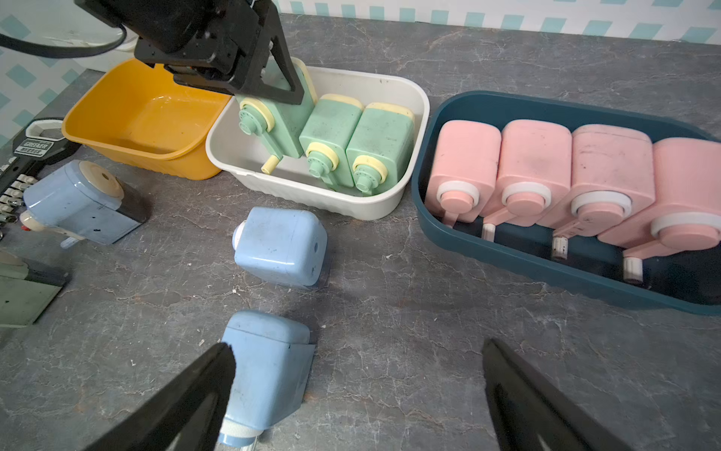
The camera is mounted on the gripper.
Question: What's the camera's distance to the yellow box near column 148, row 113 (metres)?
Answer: I'd say 0.443 metres.

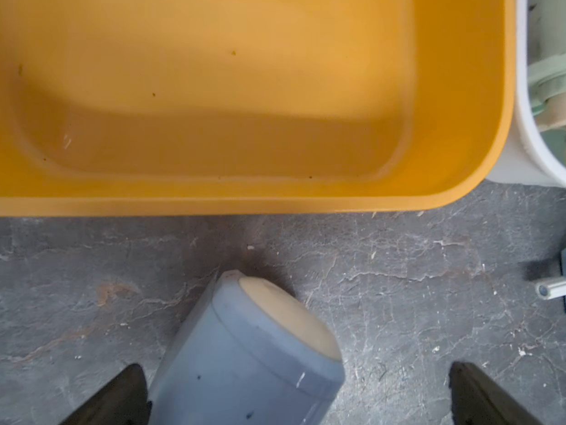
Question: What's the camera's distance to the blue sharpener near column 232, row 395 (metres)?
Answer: I'd say 0.089 metres.

